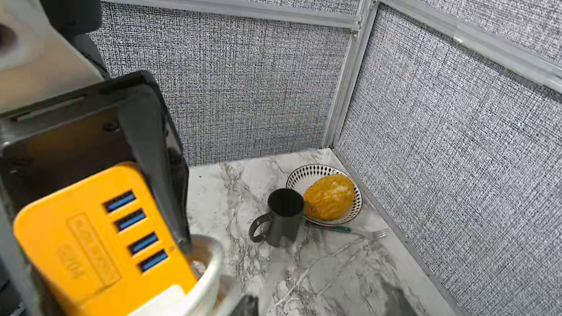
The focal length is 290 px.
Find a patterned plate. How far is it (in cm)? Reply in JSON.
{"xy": [309, 173], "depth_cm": 83.2}
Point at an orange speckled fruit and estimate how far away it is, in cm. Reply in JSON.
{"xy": [329, 196], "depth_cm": 70.8}
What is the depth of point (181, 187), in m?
0.16
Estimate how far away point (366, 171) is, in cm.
92.9
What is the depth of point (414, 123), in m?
0.75
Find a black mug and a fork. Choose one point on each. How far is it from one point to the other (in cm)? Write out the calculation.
Black mug: pixel (286, 202), depth ≈ 65.2 cm
Fork: pixel (380, 234), depth ≈ 74.8 cm
Difference across the image ≈ 25.2 cm
Depth difference = 74.8 - 65.2 = 9.6 cm
Total distance = √(difference across the image² + depth difference²) = √(25.2² + 9.6²) = 27.0 cm
